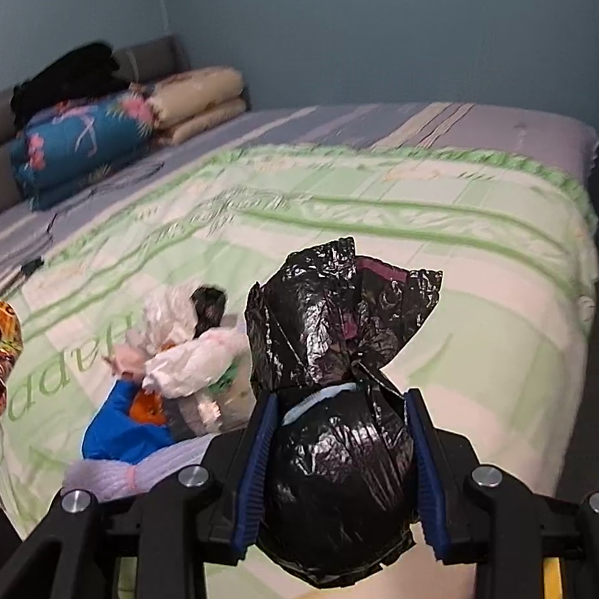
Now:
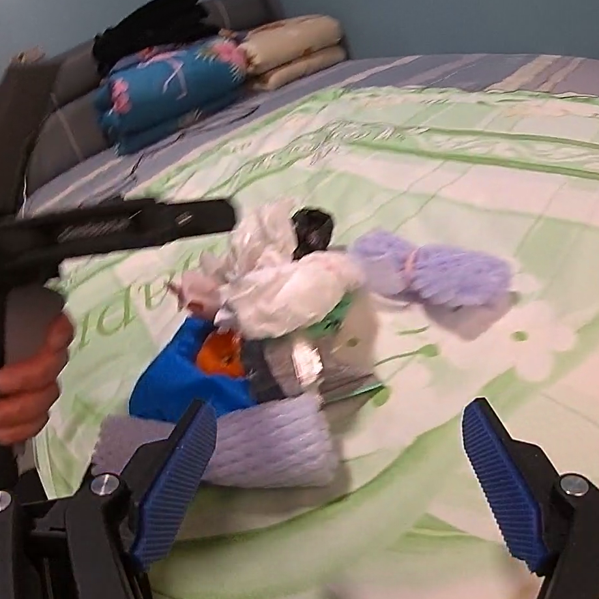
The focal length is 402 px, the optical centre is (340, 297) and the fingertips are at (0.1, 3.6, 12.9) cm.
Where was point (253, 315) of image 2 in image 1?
[169, 382]
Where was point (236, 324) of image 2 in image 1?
[158, 388]
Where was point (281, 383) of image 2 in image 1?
[192, 427]
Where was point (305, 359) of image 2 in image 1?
[207, 409]
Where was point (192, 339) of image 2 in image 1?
[124, 398]
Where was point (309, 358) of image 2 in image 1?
[210, 409]
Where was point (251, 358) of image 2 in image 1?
[170, 411]
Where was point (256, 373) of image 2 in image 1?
[174, 421]
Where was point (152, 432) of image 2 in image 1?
[111, 469]
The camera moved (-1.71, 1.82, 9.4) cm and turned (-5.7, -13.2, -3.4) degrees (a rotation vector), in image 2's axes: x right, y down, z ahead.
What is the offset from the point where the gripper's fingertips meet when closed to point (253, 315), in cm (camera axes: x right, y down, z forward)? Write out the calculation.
Match in image 1: (169, 382)
Lens distortion: too large to triangulate
Depth by eye ≈ 19.4 cm
Right of the camera = (x - centre x) * depth / focal length = (253 - 340) * 19.4 / 402 = -4.2 cm
Down from the camera = (y - centre y) * depth / focal length = (315 - 297) * 19.4 / 402 = 0.9 cm
Offset = (right, down, depth) - fingertips = (-4.2, 0.9, 19.4) - (0.1, 3.6, 12.9) = (-4.3, -2.7, 6.5) cm
Is that point where the fingertips would close? no
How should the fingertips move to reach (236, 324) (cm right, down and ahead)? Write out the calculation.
Match in image 1: (158, 388)
Lens distortion: too large to triangulate
Depth by eye ≈ 21.2 cm
Right of the camera = (x - centre x) * depth / focal length = (236 - 340) * 21.2 / 402 = -5.5 cm
Down from the camera = (y - centre y) * depth / focal length = (324 - 297) * 21.2 / 402 = 1.4 cm
Offset = (right, down, depth) - fingertips = (-5.5, 1.4, 21.2) - (0.1, 3.6, 12.9) = (-5.6, -2.2, 8.3) cm
Is that point where the fingertips would close? no
